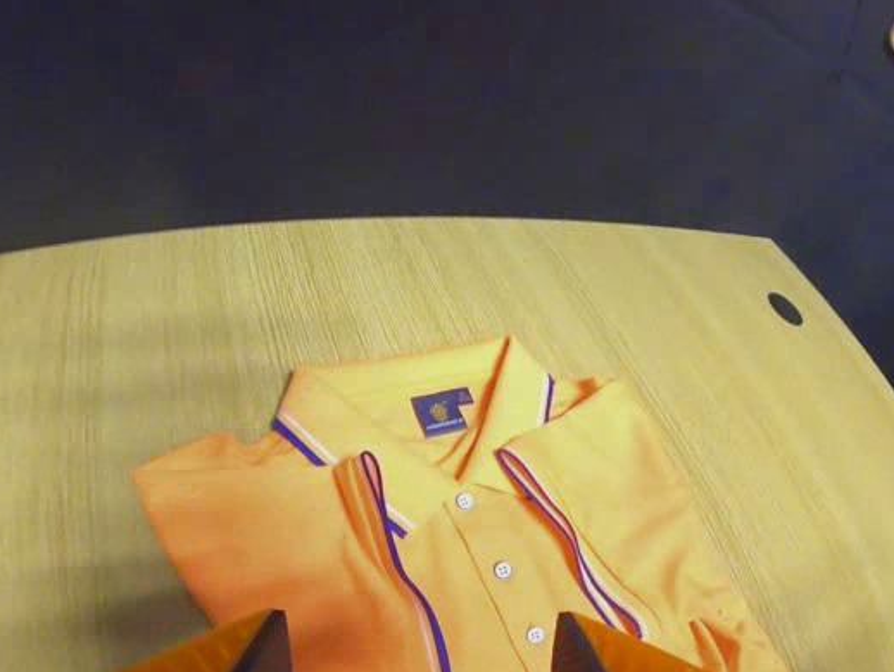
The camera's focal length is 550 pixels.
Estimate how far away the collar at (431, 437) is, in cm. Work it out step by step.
Physical size ≈ 14.2 cm
Edge pixels: (307, 455), (546, 421)
Size in the image = √((546 − 307)² + (455 − 421)²) = 241 px
Distance = focal length × physical size ÷ size in the image = 550 × 14.2 ÷ 241 = 32.4 cm
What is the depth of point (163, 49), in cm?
23.5
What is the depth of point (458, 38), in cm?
29.1
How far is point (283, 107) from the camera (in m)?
0.312
